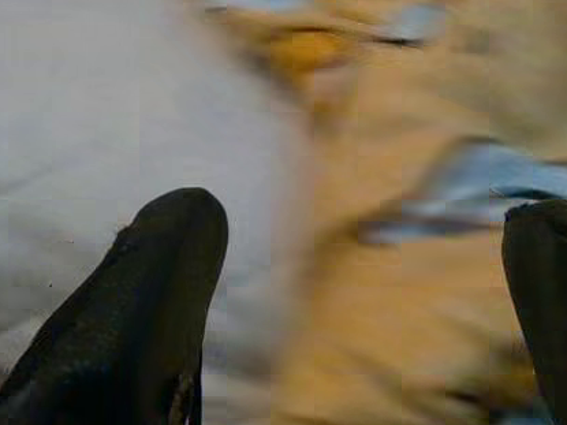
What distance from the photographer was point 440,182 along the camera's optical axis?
0.275 metres

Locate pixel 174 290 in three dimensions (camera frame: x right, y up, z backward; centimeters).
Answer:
(-1.4, -1.0, -7.6)

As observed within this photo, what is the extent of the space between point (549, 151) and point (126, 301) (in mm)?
312

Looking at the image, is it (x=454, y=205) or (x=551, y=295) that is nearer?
(x=551, y=295)

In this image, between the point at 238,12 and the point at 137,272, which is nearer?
the point at 137,272

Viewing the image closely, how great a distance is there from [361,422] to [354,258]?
75mm

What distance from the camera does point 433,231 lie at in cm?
26.4

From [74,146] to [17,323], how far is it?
12.7 cm

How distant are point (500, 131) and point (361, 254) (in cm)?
11.2

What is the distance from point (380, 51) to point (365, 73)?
18 mm

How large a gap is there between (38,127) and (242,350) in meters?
0.236

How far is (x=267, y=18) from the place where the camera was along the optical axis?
1.392ft

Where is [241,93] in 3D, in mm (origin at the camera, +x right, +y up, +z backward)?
(-31, 89, -416)

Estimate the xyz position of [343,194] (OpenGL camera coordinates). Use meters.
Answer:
(0.032, 0.009, -0.293)

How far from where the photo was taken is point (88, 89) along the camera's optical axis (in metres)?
0.443

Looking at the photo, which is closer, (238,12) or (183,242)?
(183,242)

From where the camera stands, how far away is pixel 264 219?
1.085ft

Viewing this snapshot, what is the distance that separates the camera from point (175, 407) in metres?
0.078

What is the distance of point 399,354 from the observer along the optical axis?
0.815 ft

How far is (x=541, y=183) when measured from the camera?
272 mm

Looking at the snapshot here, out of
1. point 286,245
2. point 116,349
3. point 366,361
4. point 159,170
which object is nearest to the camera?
point 116,349

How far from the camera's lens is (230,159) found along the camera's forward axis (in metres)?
0.370

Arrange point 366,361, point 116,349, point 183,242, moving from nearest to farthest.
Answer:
point 116,349
point 183,242
point 366,361
